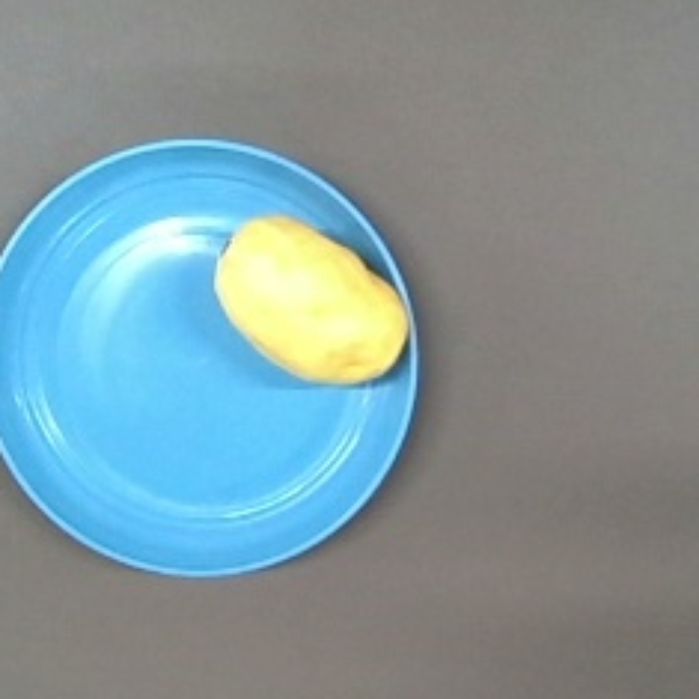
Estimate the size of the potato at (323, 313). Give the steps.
Physical size ≈ 8.6 cm
Edges: (227, 250), (393, 360)
Apparent size = √((393 − 227)² + (360 − 250)²) = 199 px
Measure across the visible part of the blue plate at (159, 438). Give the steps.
Physical size ≈ 20.0 cm
Edges: (196, 141), (196, 575)
Apparent size = 575 − 141 = 434 px
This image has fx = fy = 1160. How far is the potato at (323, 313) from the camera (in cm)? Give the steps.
Depth = focal length × physical size / apparent size = 1160 × 8.6 / 199 = 50.1 cm
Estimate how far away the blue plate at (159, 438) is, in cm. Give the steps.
Depth = focal length × physical size / apparent size = 1160 × 20.0 / 434 = 53.5 cm
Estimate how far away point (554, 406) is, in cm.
55.2
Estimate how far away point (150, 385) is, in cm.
54.2
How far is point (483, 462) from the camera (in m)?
0.555
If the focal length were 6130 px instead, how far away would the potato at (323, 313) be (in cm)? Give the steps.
Depth = focal length × physical size / apparent size = 6130 × 8.6 / 199 = 264.9 cm
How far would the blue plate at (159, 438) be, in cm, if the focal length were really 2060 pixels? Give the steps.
Depth = focal length × physical size / apparent size = 2060 × 20.0 / 434 = 94.9 cm
